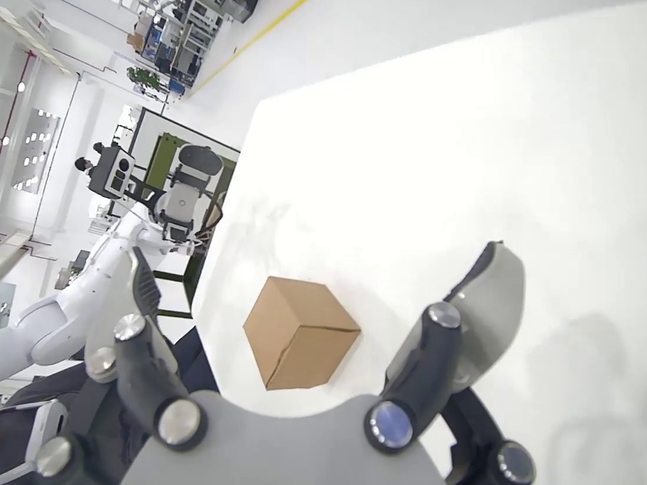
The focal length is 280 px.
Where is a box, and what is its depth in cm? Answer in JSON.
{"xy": [299, 330], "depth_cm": 25.9}
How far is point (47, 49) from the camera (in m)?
5.12
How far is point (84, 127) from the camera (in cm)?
556.5
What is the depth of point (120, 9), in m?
4.62
